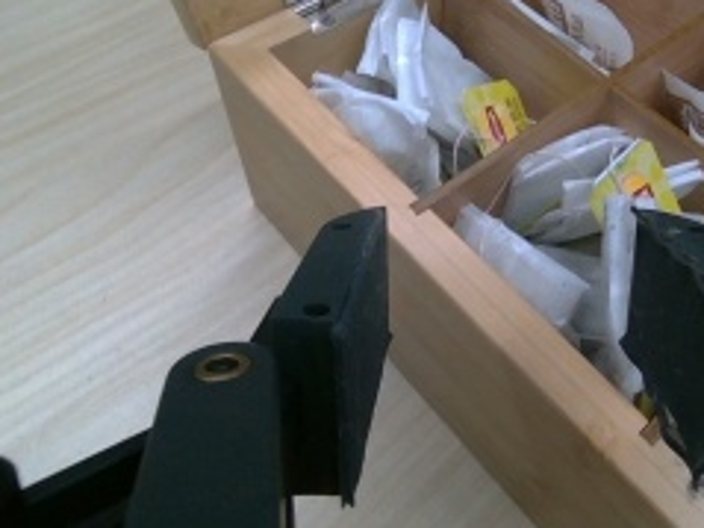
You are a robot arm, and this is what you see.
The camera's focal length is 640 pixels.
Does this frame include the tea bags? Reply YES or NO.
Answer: YES
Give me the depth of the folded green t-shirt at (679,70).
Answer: No folded green t-shirt in view, so I can't say.
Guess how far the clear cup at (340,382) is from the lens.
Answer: I can't tell, because I don't see any clear cup.
